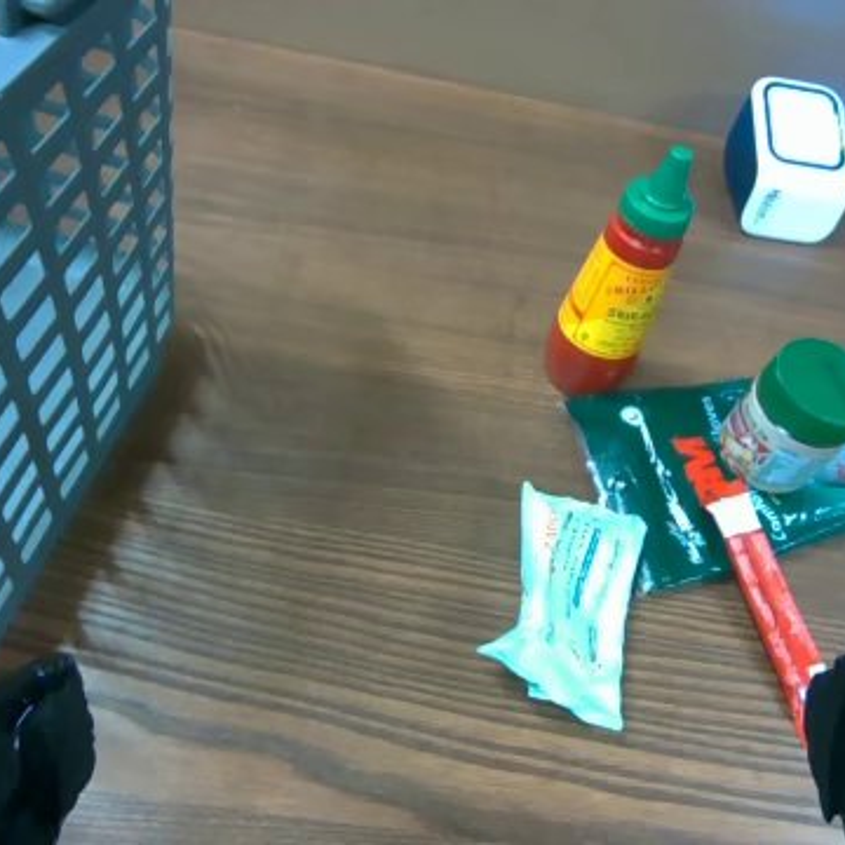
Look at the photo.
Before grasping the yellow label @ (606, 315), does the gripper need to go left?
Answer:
no
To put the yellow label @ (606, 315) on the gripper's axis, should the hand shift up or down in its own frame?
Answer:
down
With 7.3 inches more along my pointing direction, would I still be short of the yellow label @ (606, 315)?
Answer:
yes
